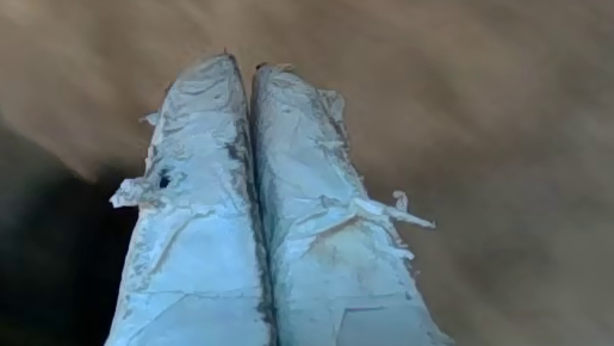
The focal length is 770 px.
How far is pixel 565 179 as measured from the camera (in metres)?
0.465

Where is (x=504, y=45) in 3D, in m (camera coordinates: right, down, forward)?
(0.104, -0.068, 0.431)

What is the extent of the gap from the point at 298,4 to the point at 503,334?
10.21 inches

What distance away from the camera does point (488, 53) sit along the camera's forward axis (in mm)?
435

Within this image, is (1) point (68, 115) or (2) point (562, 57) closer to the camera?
(2) point (562, 57)

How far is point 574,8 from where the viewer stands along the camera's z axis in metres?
0.411

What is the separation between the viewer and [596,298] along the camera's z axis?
50.5cm

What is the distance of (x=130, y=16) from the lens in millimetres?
481

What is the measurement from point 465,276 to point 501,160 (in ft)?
0.299

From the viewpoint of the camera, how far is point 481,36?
43.1cm

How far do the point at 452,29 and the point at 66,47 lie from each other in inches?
9.98

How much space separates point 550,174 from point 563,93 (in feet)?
0.170

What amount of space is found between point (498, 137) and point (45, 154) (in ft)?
1.066

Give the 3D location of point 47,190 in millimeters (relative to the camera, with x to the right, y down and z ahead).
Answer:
(-206, 15, 591)

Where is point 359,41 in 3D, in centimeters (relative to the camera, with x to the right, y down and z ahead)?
(2.9, -7.6, 45.2)

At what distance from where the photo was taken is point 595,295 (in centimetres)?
50.4

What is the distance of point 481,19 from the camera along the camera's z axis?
0.426 metres

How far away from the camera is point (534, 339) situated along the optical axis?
21.08 inches

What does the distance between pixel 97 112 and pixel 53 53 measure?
0.052 metres
